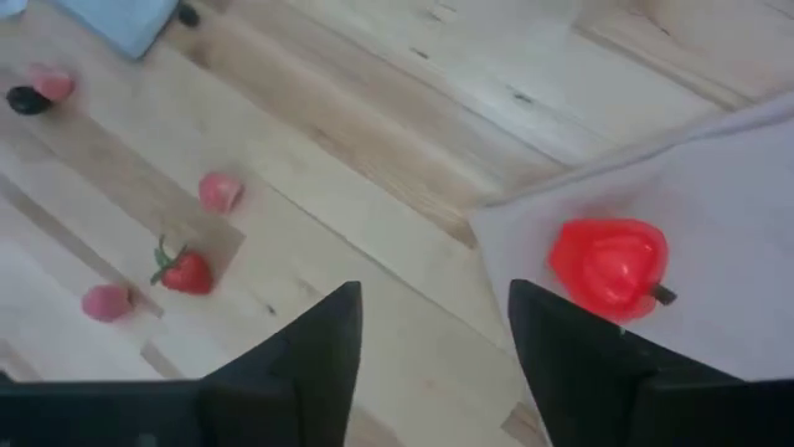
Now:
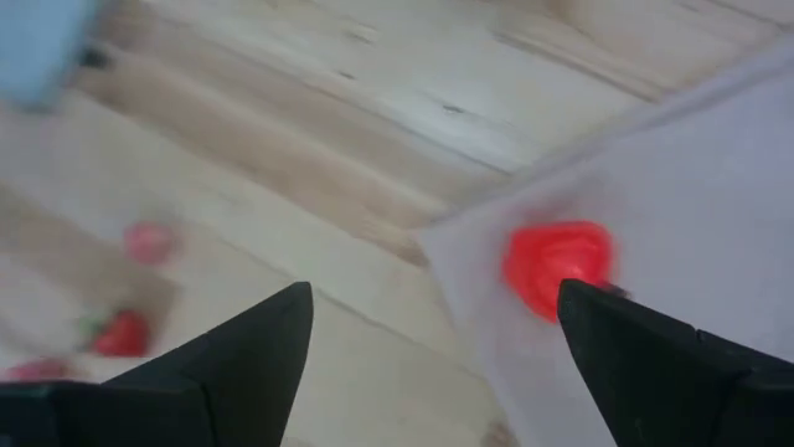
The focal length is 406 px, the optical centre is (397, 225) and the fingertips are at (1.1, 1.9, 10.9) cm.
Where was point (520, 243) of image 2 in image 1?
[571, 236]
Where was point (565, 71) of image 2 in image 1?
[643, 71]
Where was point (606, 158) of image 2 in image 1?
[671, 161]
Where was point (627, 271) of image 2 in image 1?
[673, 274]
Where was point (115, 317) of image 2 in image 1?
[187, 256]
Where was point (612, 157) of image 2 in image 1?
[678, 160]
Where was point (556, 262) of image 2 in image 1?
[605, 258]
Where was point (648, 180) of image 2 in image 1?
[711, 188]
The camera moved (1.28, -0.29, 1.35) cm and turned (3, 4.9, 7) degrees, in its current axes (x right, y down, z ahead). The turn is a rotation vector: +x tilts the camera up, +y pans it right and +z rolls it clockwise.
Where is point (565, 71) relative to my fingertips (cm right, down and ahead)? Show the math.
Same point in image 1: (643, 71)
Lens distortion: small
With the camera's turn undone = (643, 71) rotated by (-3, -4.9, -7) degrees = (576, 76)
Parallax in x = 576 − 565 = 11 px
Pixels from centre = 576 − 397 = 179 px
Depth = (focal length × move right − pixels from centre × move ahead) / parallax = (406 × 1.28 − 179 × 1.35) / 11 = (519.68 − 241.65) / 11 = 278.03 / 11 = 25.3 cm
Right of the camera = (x − centre x) × depth / focal length = (565 − 397) × 25.3 / 406 = 10.5 cm
Down from the camera = (y − centre y) × depth / focal length = (71 − 225) × 25.3 / 406 = -9.6 cm
From the fingertips = (right, down, depth) − fingertips = (10.5, -9.6, 25.3) − (1.1, 1.9, 10.9) = (9.4, -11.5, 14.4) cm
Would closing now pinch that exact spot? no
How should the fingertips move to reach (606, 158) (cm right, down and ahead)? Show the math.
Same point in image 1: (671, 161)
Lens distortion: small
With the camera's turn undone = (671, 161) rotated by (-3, -4.9, -7) degrees = (613, 156)
Parallax in x = 613 − 606 = 7 px, too small to triangulate
Depth ≈ 24.2 cm
Right of the camera = (x − centre x) × depth / focal length = (606 − 397) × 24.2 / 406 = 12.5 cm
Down from the camera = (y − centre y) × depth / focal length = (158 − 225) × 24.2 / 406 = -4.0 cm
From the fingertips = (right, down, depth) − fingertips = (12.5, -4.0, 24.2) − (1.1, 1.9, 10.9) = (11.4, -5.9, 13.3) cm
Would closing now pinch that exact spot? no
